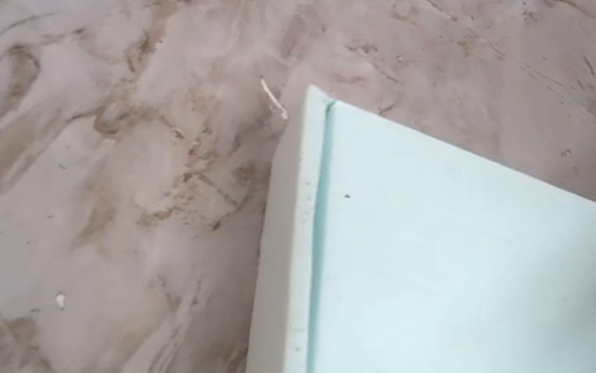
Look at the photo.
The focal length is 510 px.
Input: Pixel <231, 229> is how far from the camera?
Output: Approximately 176 mm.
Input: what depth is pixel <428, 285> at
Output: Approximately 147 mm.
Input: Depth to pixel <56, 304>, please.
Output: Approximately 141 mm.
Input: From the camera, how far is pixel <130, 89>?
Output: Approximately 186 mm.
Input: Please report the distance between the lens and pixel <0, 307>.
Output: Approximately 134 mm.
Input: Pixel <540, 228> and pixel <319, 60>: which is further from the camera?
Output: Pixel <319, 60>.
